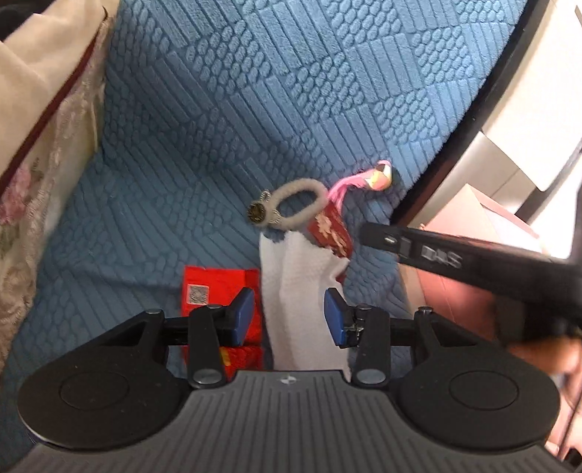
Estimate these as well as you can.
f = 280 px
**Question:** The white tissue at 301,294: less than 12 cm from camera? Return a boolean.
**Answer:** false

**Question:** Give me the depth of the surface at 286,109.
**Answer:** 23.7 cm

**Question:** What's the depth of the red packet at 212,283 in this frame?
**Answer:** 19.0 cm

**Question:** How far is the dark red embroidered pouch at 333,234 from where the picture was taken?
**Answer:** 25.9 cm

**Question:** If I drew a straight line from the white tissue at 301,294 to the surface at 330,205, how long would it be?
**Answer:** 10.2 cm

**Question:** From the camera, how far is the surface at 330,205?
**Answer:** 27.2 cm

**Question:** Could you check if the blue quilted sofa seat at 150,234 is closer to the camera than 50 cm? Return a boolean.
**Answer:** true

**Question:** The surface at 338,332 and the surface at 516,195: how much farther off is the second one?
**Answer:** 43.4 cm

